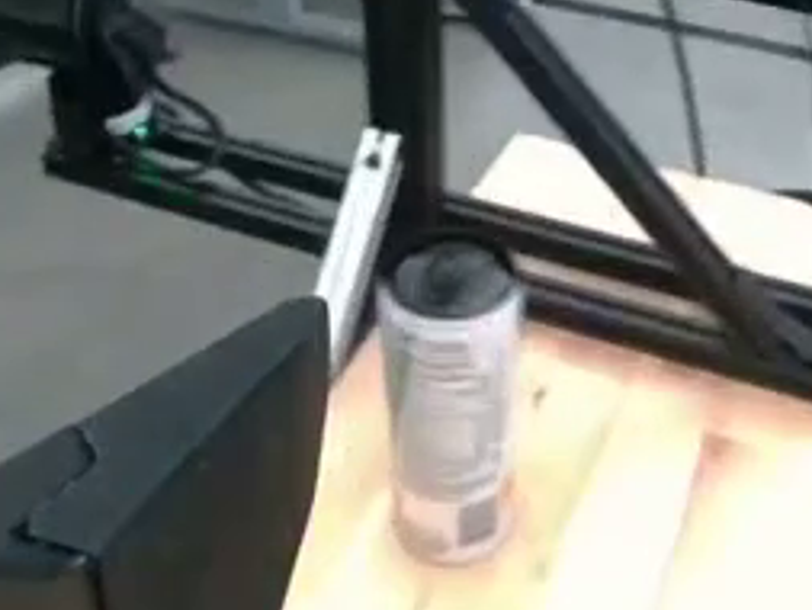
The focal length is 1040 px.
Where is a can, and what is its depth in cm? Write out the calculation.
Location: (450, 296)
Edges: (389, 399), (511, 399)
Size in pixels = 511 - 389 = 122 px
Actual size ≈ 5.0 cm
Depth = focal length × actual size / size in pixels = 1040 × 5.0 / 122 = 42.6 cm
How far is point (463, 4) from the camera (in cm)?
52.5
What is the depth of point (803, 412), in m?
0.564
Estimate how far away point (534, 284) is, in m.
0.626
